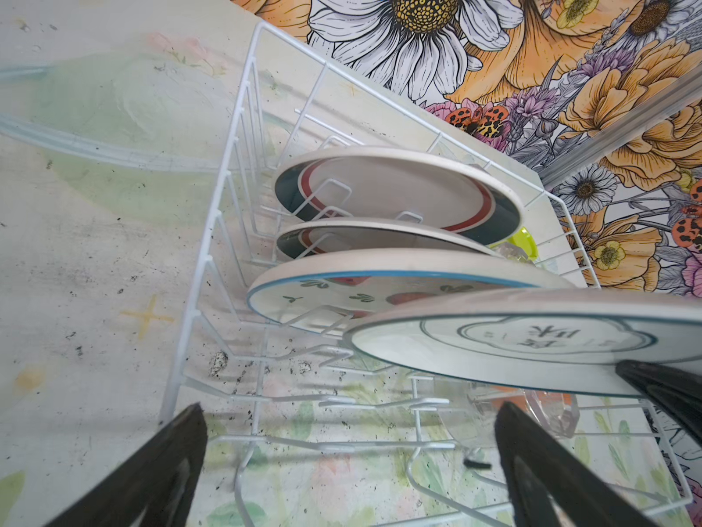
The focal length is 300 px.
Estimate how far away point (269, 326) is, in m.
0.256
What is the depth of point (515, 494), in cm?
8.6
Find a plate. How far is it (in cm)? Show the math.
Pixel: (481, 214)
Edges: (276, 174), (522, 207)
Span in pixels = sqrt((522 - 276)**2 + (207 - 174)**2) = 248 px
True span ~ 16.5 cm
Distance = focal length * true span / span in pixels = 300 * 16.5 / 248 = 20.0 cm
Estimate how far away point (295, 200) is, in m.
0.238
